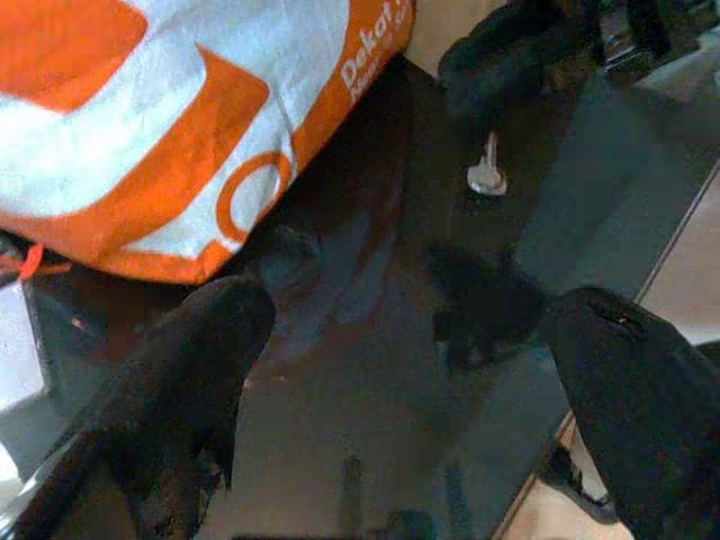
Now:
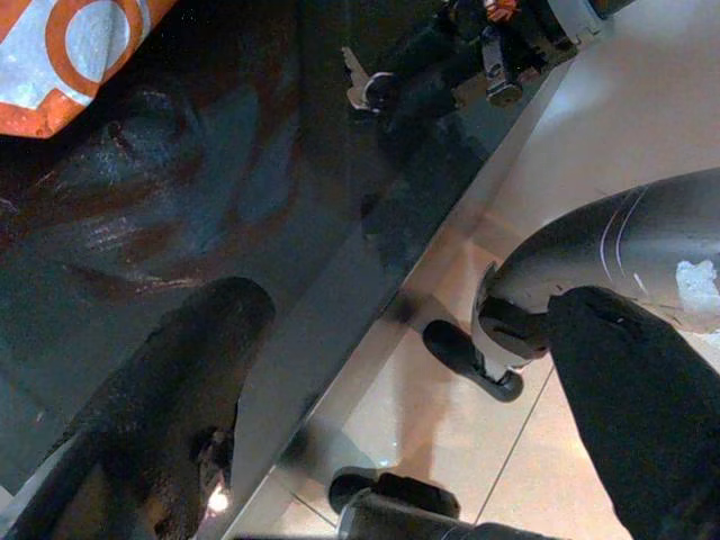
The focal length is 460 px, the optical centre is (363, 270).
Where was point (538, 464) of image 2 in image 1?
out of view
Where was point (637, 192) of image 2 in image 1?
out of view
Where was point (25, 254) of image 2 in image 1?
hidden
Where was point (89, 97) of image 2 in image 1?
[239, 243]
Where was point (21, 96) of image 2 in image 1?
[187, 249]
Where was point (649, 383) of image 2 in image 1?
on the gripper
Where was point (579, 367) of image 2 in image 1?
on the gripper
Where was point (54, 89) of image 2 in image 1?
[213, 240]
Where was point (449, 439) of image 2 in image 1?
out of view
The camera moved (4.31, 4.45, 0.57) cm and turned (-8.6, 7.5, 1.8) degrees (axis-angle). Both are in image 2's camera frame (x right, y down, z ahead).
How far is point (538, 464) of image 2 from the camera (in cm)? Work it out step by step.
Same point in image 1: out of view, so can't triangulate
Depth ~ 78.7 cm
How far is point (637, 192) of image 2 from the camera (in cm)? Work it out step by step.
Same point in image 1: out of view, so can't triangulate
Depth ~ 31.8 cm
